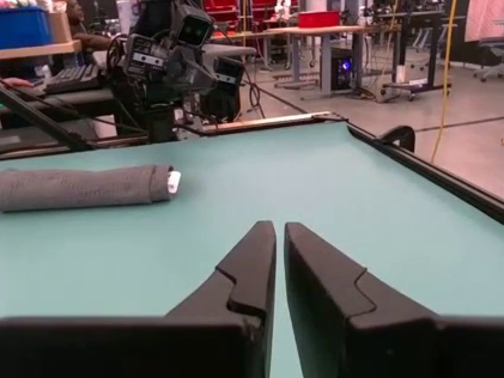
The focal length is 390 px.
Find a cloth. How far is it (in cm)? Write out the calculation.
Position in the image: (36, 189)
Edges: (75, 169), (76, 206)
Apparent span = √((76 − 75)² + (206 − 169)²) = 37 px
Physical span ≈ 4.8 cm
Distance = focal length × physical span ÷ apparent span = 390 × 4.8 ÷ 37 = 50.6 cm
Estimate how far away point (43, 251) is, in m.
0.396
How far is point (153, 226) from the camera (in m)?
0.428
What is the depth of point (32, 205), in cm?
49.1
